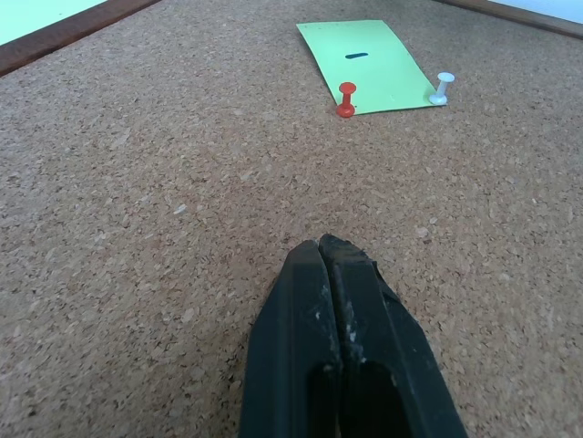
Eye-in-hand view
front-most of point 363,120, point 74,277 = point 74,277
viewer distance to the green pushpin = can't see any green pushpin
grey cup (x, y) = no grey cup in this image
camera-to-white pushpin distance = 15.3cm
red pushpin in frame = Y
